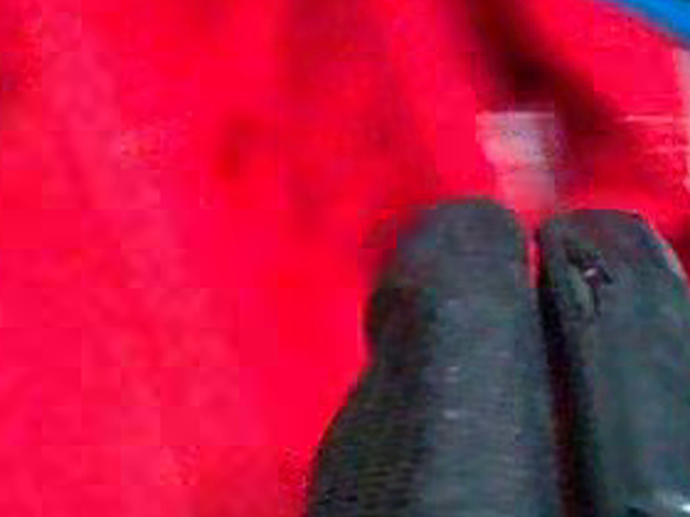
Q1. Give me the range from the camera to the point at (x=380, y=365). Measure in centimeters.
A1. 7 cm

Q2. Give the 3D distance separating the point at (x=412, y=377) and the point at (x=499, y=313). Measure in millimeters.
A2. 9 mm

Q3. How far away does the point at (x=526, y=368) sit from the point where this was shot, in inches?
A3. 3 in

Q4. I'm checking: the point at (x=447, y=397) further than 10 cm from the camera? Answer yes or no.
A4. No

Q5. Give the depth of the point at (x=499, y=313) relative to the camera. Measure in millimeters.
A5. 71 mm

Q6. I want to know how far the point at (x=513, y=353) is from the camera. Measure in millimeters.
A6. 68 mm

